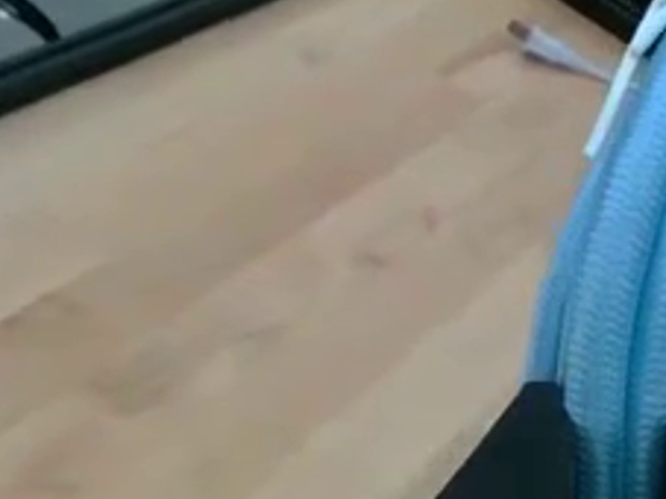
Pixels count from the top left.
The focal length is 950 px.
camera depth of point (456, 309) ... 50.7 centimetres
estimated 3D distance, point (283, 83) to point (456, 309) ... 19.3 centimetres
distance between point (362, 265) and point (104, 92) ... 18.5 centimetres
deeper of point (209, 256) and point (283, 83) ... Point (283, 83)
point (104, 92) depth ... 57.8 centimetres
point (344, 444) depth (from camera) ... 44.6 centimetres
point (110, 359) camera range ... 46.1 centimetres
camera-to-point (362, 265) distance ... 51.9 centimetres
